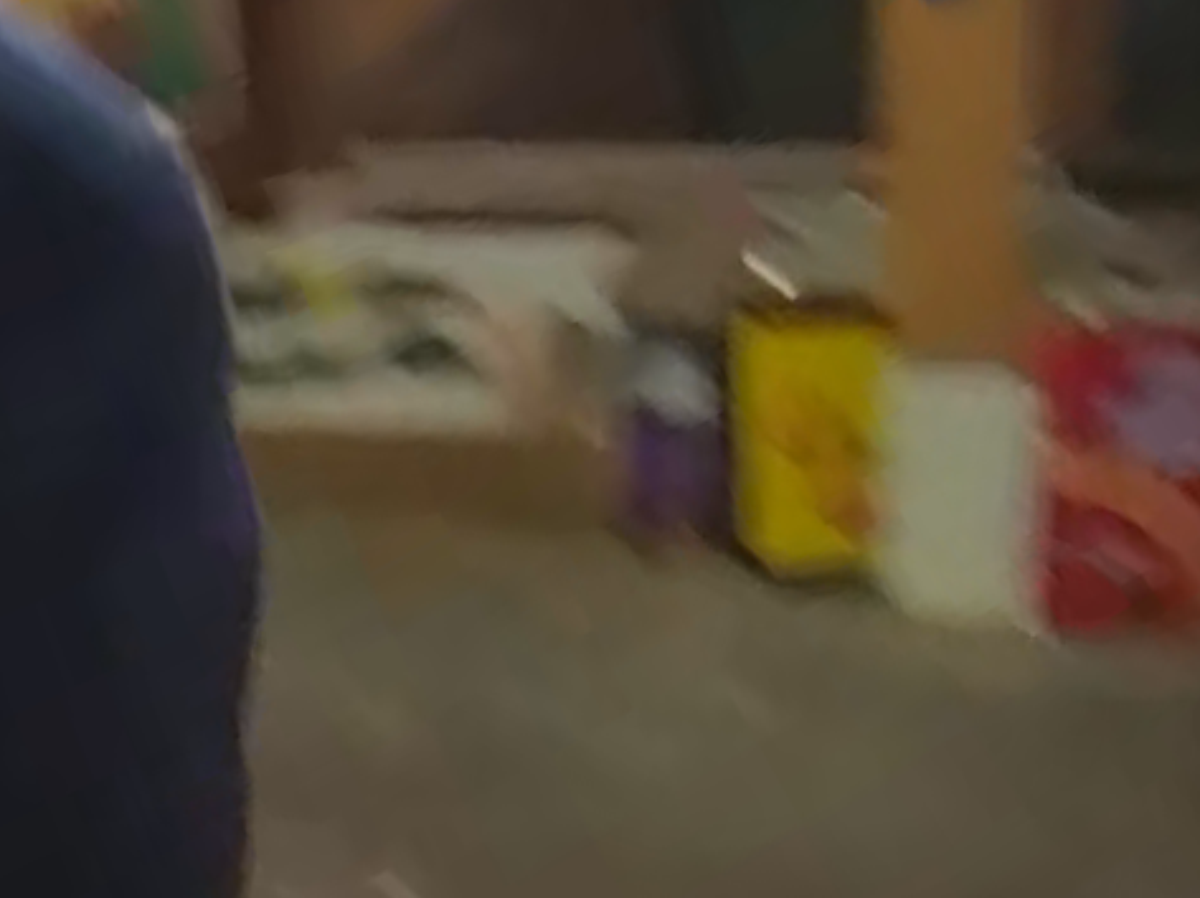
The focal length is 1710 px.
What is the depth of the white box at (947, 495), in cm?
123.6
